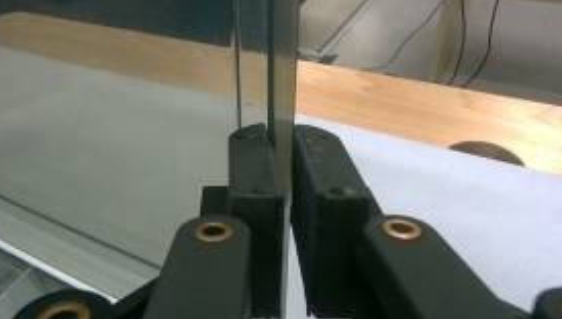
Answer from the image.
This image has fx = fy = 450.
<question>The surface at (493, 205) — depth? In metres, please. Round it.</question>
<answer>0.24 metres.</answer>
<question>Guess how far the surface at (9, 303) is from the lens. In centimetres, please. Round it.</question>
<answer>16 centimetres.</answer>
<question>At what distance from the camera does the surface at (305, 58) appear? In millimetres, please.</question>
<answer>1756 millimetres.</answer>
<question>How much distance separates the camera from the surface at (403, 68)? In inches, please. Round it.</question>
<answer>65 inches.</answer>
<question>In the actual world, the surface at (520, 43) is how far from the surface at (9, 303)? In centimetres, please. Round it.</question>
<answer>192 centimetres.</answer>
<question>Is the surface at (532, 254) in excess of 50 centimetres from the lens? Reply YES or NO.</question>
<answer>NO.</answer>
